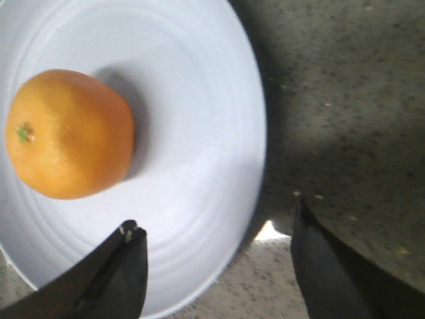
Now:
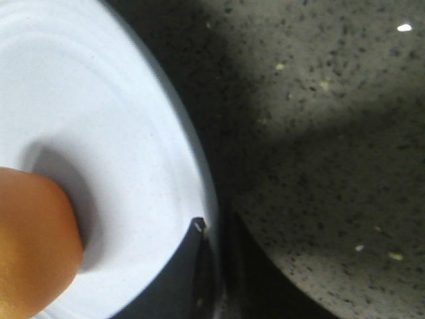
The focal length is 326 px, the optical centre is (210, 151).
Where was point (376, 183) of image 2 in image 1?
[310, 148]
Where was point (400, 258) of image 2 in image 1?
[322, 197]
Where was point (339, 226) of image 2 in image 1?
[286, 178]
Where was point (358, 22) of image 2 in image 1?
[307, 52]
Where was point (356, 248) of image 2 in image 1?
[296, 193]
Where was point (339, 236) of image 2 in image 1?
[285, 185]
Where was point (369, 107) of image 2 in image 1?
[310, 102]
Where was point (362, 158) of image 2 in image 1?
[304, 133]
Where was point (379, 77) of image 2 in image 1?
[317, 84]
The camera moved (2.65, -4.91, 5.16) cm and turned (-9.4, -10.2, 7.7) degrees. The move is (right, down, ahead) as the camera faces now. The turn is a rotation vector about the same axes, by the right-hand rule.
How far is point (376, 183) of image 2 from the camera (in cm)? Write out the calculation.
In image 1: (310, 148)
Lens distortion: small
Without the rotation = (310, 148) rotated by (9.4, 10.2, -7.7) degrees = (375, 73)
Disparity in y = 73 - 183 = -110 px
Pixels from centre = 73 - 151 = -78 px
Depth = (focal length × move down - pixels from centre × move ahead) / disparity = (326 × (-4.91) - (-78) × 5.16) / (-110) = (-1600.66 - (-402.48)) / (-110) = -1198.18 / (-110) = 10.9 cm
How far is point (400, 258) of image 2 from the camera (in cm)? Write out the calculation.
In image 1: (322, 197)
Lens distortion: small
Without the rotation = (322, 197) rotated by (9.4, 10.2, -7.7) degrees = (393, 124)
Disparity in y = 124 - 258 = -134 px
Pixels from centre = 124 - 151 = -27 px
Depth = (focal length × move down - pixels from centre × move ahead) / disparity = (326 × (-4.91) - (-27) × 5.16) / (-134) = (-1600.66 - (-139.32)) / (-134) = -1461.34 / (-134) = 10.9 cm
